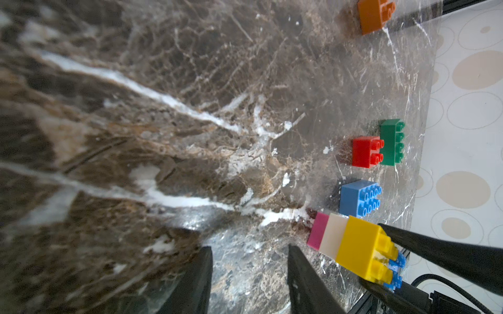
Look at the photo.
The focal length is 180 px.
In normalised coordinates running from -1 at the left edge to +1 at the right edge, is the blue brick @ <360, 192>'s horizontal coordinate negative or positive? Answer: Positive.
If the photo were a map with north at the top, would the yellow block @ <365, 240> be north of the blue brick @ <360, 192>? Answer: No.
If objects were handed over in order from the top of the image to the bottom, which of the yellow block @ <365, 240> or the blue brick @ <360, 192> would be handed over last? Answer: The yellow block.
